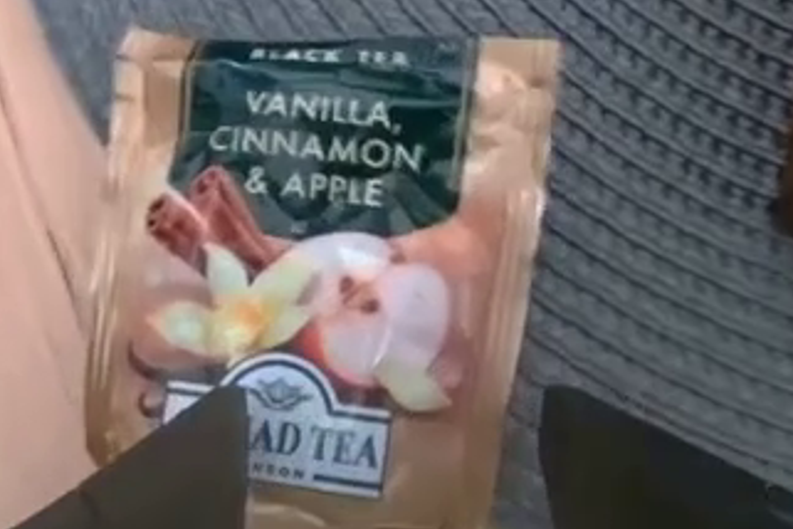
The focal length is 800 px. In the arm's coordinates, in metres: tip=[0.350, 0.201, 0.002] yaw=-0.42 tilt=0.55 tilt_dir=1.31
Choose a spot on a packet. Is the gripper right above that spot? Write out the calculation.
Packet: at (319, 231)
Going straight down, the gripper lands at: (404, 419)
Gap right in the picture ≈ -0.011 m
Gap up in the picture ≈ 0.026 m
Picture right, in the arm's axes = (cos(yaw), sin(yaw)) = (cos(-0.42), sin(-0.42)) = (0.913, -0.408)
Picture up, in the arm's axes = (-sin(yaw), cos(yaw)) = (0.408, 0.913)
Move = gap right × picture right + gap up × picture up = -0.011 × (0.913, -0.408) + 0.026 × (0.408, 0.913) = (0.001, 0.028) m
Target = tip + move = (0.350, 0.201) + (0.001, 0.028) = (0.351, 0.229) m
Distance to move = √(0.001² + 0.028²) = 0.028 m
Lined up (within 0.02 m)? 0.028 ≥ 0.02, so no
